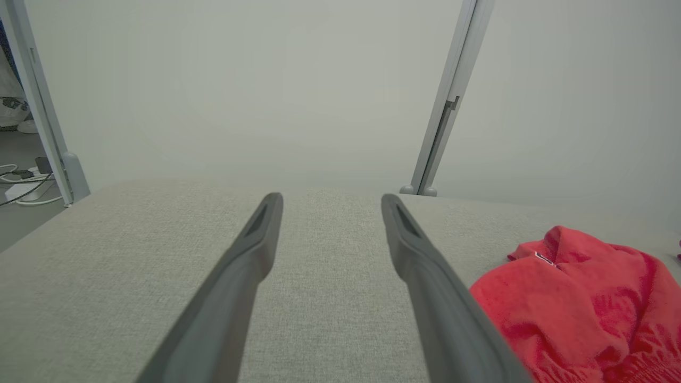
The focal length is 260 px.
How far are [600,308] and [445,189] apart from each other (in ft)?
2.011

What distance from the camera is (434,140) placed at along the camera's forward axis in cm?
72.7

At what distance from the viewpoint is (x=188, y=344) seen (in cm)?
5.3

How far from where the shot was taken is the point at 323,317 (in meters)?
0.225

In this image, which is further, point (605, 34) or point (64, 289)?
point (605, 34)

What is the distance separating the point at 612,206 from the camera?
808 millimetres

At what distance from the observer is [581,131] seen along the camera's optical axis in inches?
27.36

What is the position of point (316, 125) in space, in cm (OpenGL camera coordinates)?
(-6.2, 15.2, -69.3)

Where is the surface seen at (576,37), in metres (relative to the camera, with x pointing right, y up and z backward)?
(0.562, 0.345, -0.589)

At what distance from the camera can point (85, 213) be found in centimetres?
33.0

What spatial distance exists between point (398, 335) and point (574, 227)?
0.400 meters

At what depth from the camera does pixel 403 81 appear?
25.21 inches

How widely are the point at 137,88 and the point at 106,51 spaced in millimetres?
103

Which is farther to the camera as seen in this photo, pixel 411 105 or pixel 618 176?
pixel 618 176

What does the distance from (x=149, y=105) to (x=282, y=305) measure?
700mm

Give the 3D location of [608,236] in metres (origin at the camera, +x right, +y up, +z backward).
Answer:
(0.443, -0.090, -0.408)

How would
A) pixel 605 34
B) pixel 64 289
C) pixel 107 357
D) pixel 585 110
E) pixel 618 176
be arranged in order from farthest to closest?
pixel 618 176
pixel 585 110
pixel 605 34
pixel 64 289
pixel 107 357

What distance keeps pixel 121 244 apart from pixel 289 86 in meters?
0.495

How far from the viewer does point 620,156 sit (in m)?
0.729

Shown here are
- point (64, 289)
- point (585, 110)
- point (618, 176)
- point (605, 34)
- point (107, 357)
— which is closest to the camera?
point (107, 357)

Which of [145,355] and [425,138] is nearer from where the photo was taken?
[145,355]

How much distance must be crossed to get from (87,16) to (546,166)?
1257 mm

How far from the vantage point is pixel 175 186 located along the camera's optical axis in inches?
16.39
